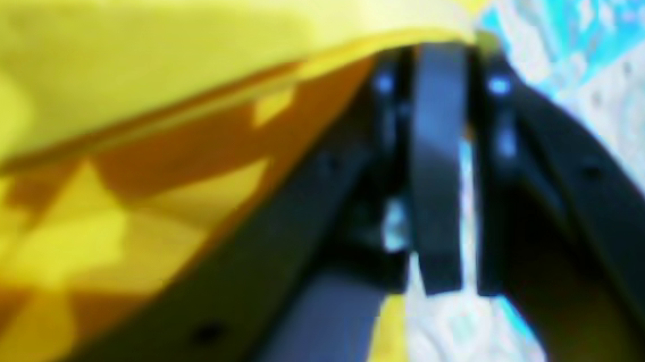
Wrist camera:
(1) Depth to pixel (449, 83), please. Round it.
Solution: About 10 cm
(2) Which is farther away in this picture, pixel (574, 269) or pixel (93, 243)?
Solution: Pixel (93, 243)
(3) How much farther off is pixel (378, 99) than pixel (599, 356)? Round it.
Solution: About 3 cm
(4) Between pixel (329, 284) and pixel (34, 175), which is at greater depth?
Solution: Pixel (34, 175)
